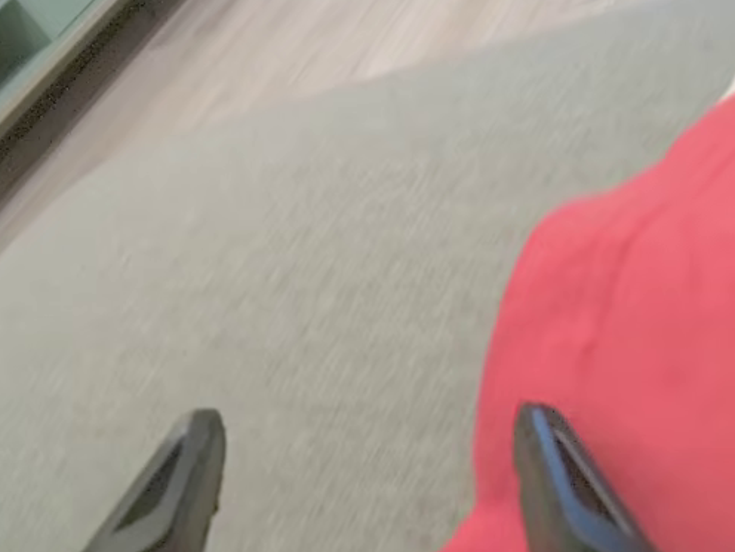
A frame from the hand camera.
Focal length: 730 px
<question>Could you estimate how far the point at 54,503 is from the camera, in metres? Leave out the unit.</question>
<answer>0.233</answer>
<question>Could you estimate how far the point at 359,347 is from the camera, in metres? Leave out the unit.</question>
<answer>0.205</answer>
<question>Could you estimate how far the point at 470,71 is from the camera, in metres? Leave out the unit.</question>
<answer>0.311</answer>
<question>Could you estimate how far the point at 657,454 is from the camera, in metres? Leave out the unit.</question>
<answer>0.094</answer>
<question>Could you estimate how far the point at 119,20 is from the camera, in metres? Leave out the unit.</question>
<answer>2.547</answer>
